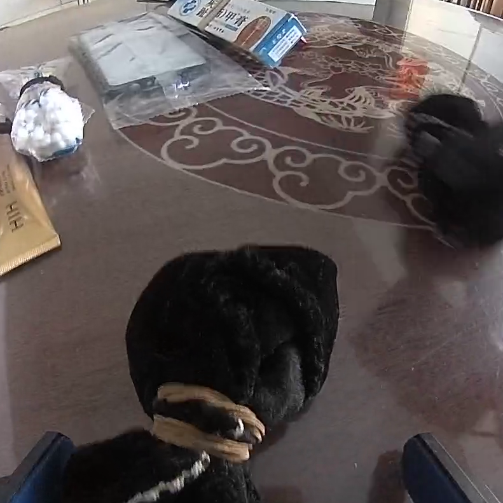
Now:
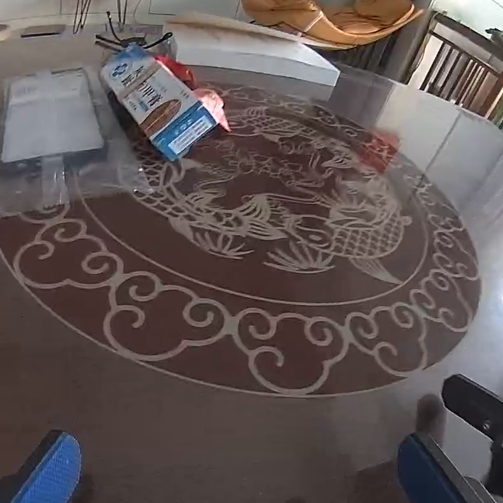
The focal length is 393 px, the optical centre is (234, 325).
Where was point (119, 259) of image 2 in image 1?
[265, 140]
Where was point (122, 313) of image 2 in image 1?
[287, 177]
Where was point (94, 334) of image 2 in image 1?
[268, 194]
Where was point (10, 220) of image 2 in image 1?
[139, 127]
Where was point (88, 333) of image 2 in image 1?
[262, 195]
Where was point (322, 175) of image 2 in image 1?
[401, 71]
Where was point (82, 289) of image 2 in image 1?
[241, 164]
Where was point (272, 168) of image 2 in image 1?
[358, 68]
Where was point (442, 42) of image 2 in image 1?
out of view
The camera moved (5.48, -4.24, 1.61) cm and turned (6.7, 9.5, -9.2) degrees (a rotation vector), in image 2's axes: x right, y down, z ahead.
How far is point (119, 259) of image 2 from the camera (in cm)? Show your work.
In image 1: (265, 140)
Lens distortion: too large to triangulate
Estimated depth ≈ 18.9 cm
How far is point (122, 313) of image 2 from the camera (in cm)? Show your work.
In image 1: (287, 177)
Lens distortion: too large to triangulate
Estimated depth ≈ 17.2 cm
